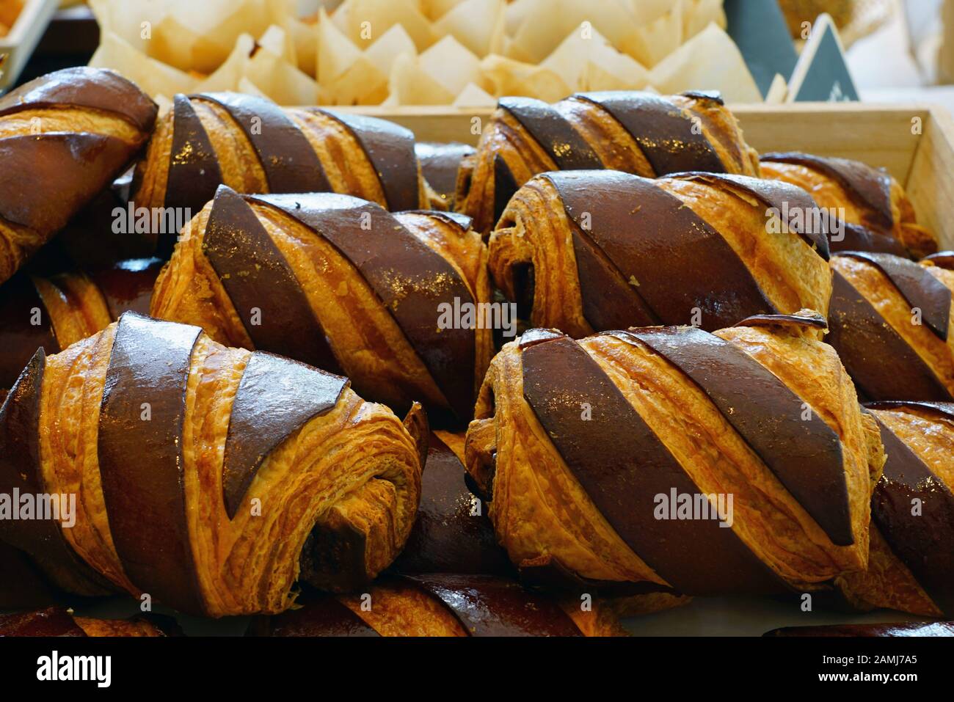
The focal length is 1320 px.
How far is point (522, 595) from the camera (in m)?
0.389
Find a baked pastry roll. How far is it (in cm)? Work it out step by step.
Location: (677, 457)
Opposite edges: (468, 445), (878, 469)
Size in the image = √((878 − 468)² + (469 − 445)²) = 411 px
Actual size ≈ 11.5 cm
Depth = focal length × actual size ÷ size in the image = 1320 × 11.5 ÷ 411 = 36.9 cm
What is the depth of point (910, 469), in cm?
41.3
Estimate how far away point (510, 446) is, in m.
0.375
